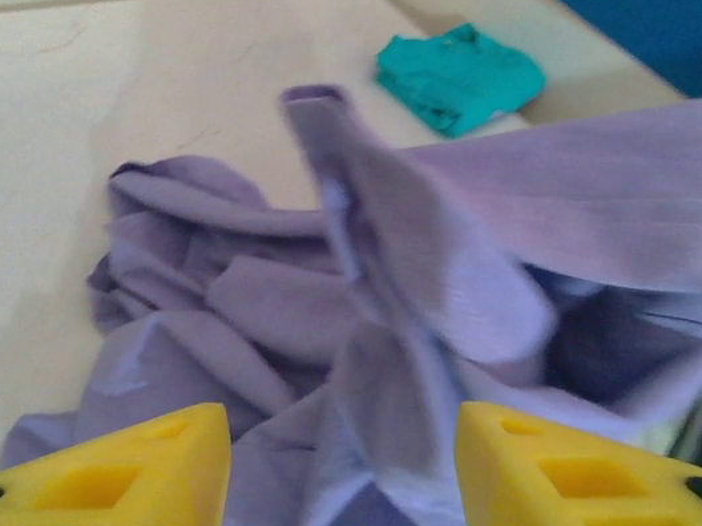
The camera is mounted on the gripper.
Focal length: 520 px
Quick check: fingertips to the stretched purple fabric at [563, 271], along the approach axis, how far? Close to 3.0 cm.
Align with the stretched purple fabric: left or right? Right, as far as I can tell.
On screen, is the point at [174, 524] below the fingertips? Yes.
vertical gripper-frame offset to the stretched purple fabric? You need 1.5 cm up.
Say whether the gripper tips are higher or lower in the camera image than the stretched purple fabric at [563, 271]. In the camera image, the gripper tips appear lower than the stretched purple fabric at [563, 271].
